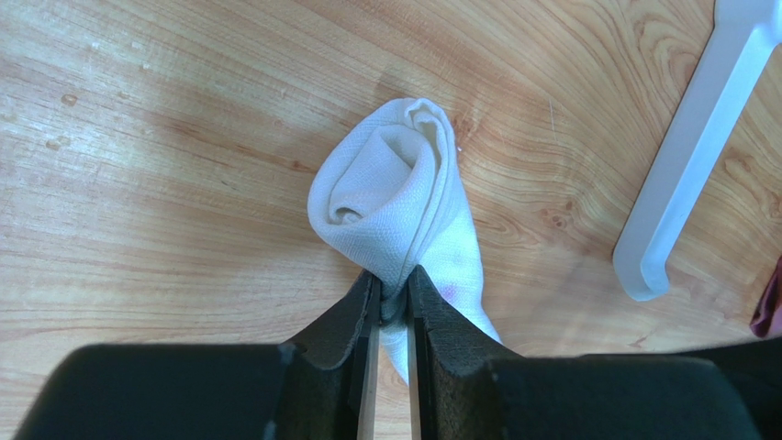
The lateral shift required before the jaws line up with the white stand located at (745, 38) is 7.2 in to the right.
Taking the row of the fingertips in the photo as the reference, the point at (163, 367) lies below it.
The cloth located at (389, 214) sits 1.5 in from the gripper's fingertips.
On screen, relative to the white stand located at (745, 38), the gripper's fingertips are lower.
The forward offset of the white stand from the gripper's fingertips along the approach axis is 5.0 in.
